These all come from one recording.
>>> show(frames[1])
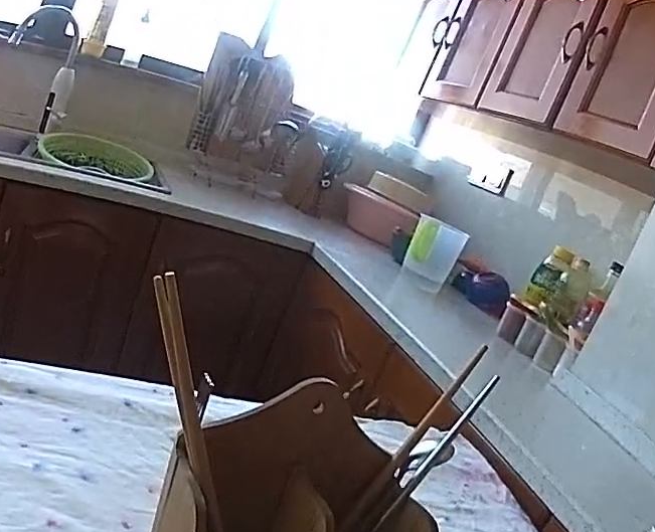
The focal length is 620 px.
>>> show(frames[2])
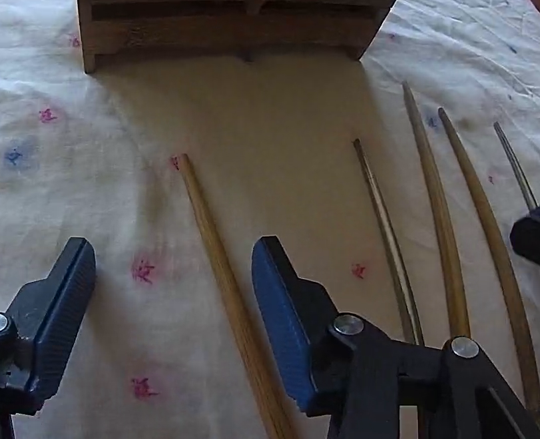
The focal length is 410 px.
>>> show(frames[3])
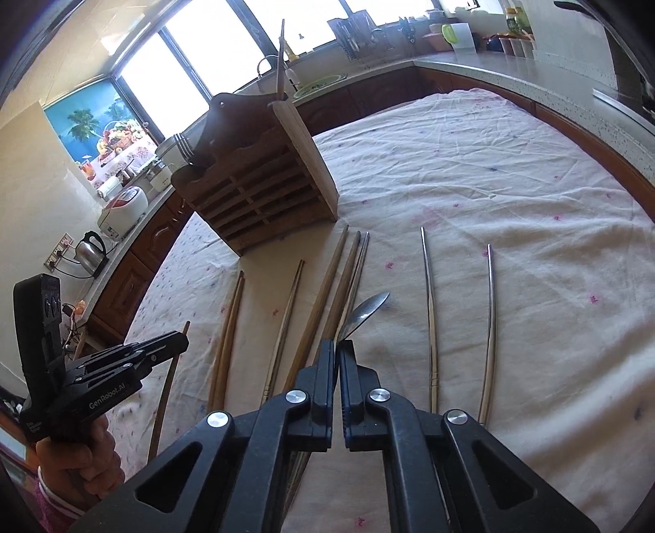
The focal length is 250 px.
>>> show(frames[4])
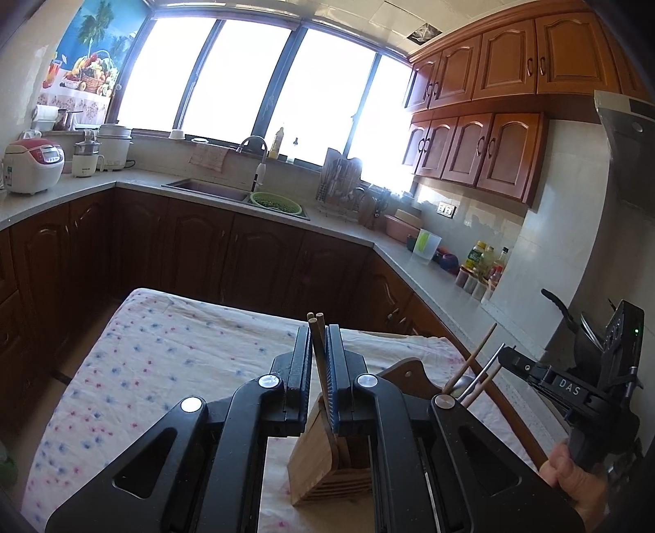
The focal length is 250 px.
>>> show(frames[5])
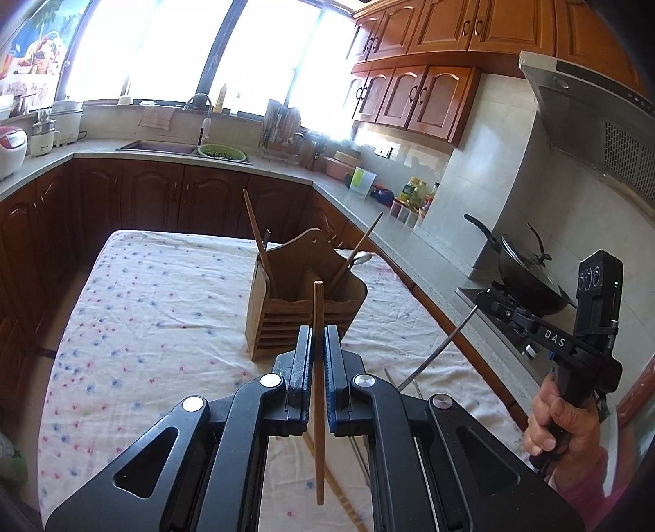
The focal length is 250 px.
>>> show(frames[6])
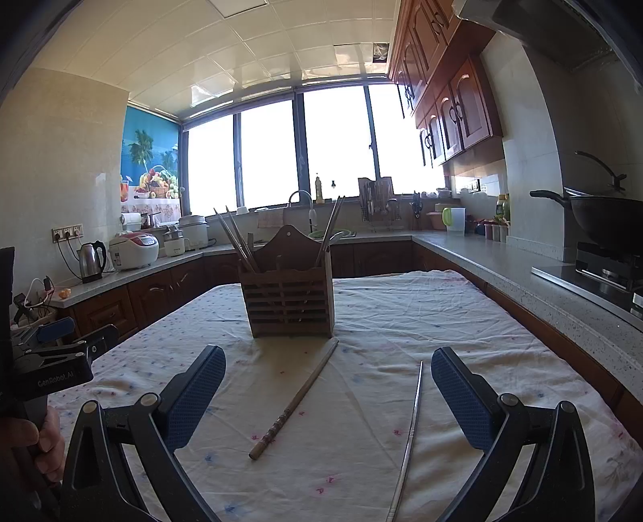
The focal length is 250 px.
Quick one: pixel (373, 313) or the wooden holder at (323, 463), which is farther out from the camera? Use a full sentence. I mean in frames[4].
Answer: When the wooden holder at (323, 463) and pixel (373, 313) are compared by camera distance, the farther is pixel (373, 313).
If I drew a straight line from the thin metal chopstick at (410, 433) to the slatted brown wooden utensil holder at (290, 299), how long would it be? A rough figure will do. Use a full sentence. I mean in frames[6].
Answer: The Euclidean distance from the thin metal chopstick at (410, 433) to the slatted brown wooden utensil holder at (290, 299) measures 0.3m.
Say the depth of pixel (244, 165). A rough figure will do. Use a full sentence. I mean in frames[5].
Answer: In camera coordinates, pixel (244, 165) has a depth of 1.2m.
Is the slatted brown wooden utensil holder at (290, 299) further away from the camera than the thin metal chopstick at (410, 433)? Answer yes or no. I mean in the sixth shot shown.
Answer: yes
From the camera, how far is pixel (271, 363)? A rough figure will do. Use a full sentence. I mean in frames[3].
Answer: The camera is separated from pixel (271, 363) by 0.2m.
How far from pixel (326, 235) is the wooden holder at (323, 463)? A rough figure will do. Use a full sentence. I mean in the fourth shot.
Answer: The segment joining the wooden holder at (323, 463) and pixel (326, 235) has a length of 1.1m.
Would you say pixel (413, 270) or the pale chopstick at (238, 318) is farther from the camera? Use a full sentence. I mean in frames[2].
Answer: Of pixel (413, 270) and the pale chopstick at (238, 318), the more distant from the viewpoint is pixel (413, 270).
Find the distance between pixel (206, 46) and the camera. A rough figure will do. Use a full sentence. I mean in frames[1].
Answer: Pixel (206, 46) has a depth from the camera of 1.9m.
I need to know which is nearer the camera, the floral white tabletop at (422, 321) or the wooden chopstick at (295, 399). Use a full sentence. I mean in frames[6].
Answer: Between the floral white tabletop at (422, 321) and the wooden chopstick at (295, 399), the lens is nearest to the wooden chopstick.
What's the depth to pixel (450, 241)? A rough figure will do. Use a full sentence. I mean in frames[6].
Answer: Seen from the camera, pixel (450, 241) lies at a depth of 1.0m.
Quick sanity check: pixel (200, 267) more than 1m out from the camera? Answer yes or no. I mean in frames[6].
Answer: yes
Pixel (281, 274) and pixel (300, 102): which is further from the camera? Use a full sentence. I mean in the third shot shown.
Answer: Of pixel (281, 274) and pixel (300, 102), the one sitting further away is pixel (300, 102).
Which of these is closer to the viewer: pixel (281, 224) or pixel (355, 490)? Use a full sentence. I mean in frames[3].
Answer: Between pixel (281, 224) and pixel (355, 490), the one that comes first in depth is pixel (355, 490).
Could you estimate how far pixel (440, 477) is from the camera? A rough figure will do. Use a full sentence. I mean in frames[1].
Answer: From where the picture was taken, pixel (440, 477) is about 0.7m away.
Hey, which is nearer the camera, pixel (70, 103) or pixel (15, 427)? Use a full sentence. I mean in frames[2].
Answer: Of pixel (70, 103) and pixel (15, 427), nearest the camera position is pixel (15, 427).
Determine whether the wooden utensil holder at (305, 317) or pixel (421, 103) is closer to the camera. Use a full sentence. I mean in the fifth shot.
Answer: Comparing the wooden utensil holder at (305, 317) with pixel (421, 103), the nearer to the camera is the wooden utensil holder at (305, 317).
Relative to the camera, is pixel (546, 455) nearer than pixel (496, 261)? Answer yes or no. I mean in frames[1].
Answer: yes
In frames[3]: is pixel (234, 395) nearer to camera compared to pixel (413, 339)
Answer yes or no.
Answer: no
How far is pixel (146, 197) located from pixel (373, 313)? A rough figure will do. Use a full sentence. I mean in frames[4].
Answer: The direct distance between pixel (146, 197) and pixel (373, 313) works out to 1.2m.
